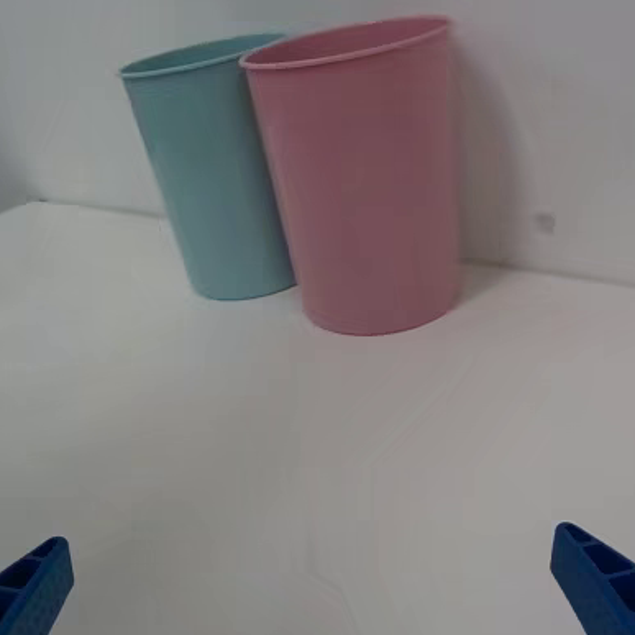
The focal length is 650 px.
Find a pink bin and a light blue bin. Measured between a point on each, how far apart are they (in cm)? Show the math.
Pink bin: at (361, 174), depth ≈ 47.8 cm
Light blue bin: at (215, 168), depth ≈ 57.5 cm
Offset in the image plane ≈ 12.7 cm
Depth offset = 57.5 - 47.8 = 9.7 cm
Straight-line distance = √(offset in the image plane² + depth offset²) = √(12.7² + 9.7²) = 16.0 cm
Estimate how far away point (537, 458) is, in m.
0.398
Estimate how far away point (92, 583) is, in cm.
37.9
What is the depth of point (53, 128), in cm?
97.1
